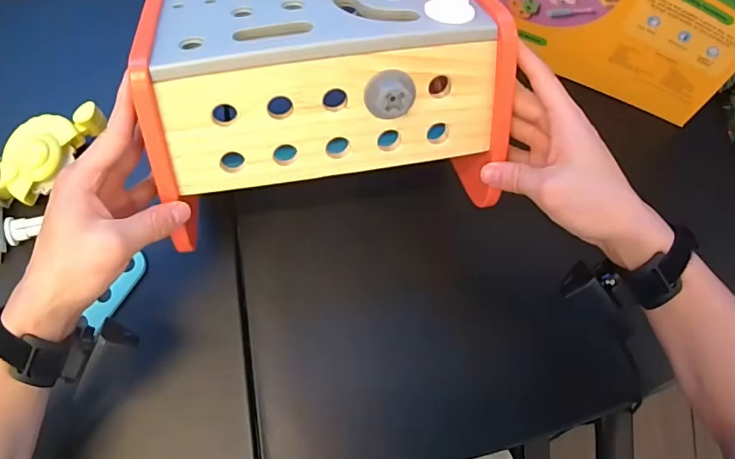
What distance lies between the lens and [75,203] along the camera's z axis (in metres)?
0.279

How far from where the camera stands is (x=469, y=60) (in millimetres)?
327

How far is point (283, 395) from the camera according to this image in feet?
1.359

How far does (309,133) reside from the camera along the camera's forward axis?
33.4 centimetres

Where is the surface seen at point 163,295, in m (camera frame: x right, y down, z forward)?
(-0.176, 0.063, 0.433)

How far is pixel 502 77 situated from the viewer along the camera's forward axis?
0.331 metres

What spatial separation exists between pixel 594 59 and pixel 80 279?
522 millimetres

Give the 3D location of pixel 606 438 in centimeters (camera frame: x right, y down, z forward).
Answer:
(25.5, 22.2, 46.9)

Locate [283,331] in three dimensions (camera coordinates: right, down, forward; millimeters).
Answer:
(-68, 87, 432)

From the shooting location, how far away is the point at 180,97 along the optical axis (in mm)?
297

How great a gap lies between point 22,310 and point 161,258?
177 mm

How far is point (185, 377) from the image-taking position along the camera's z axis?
0.415 metres

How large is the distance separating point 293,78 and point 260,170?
0.070 meters

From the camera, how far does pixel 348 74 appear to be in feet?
1.028

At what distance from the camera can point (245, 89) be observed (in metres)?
0.305
